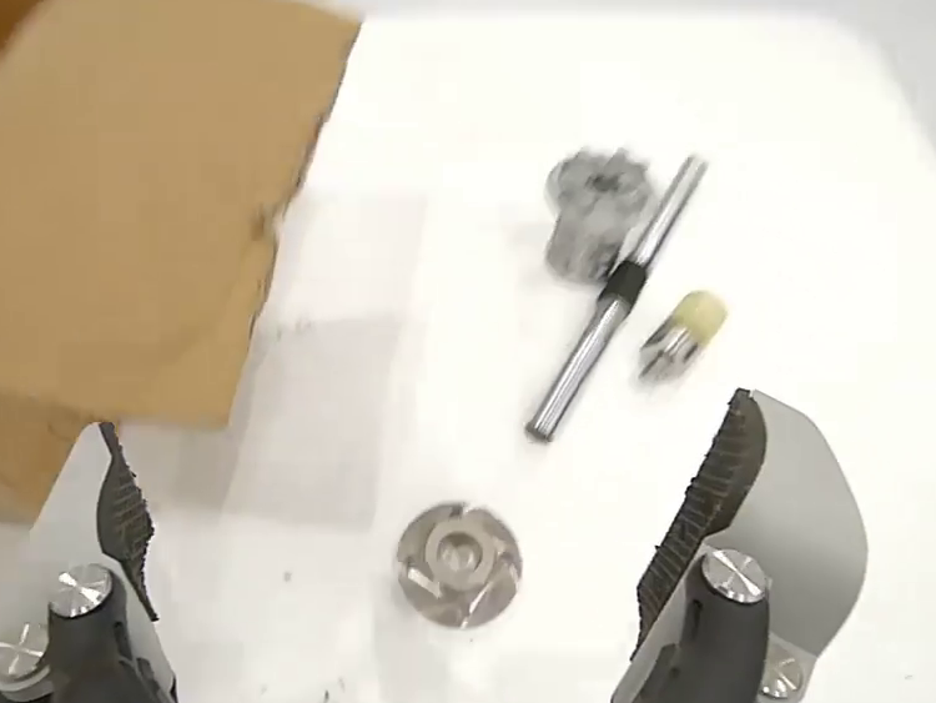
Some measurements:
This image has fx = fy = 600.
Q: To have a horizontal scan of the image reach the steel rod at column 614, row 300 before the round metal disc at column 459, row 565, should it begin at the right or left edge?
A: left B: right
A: B
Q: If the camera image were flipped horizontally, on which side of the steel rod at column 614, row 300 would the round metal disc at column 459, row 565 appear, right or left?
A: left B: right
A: B
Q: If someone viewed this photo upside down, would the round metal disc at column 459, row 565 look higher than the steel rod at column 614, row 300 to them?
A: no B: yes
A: B
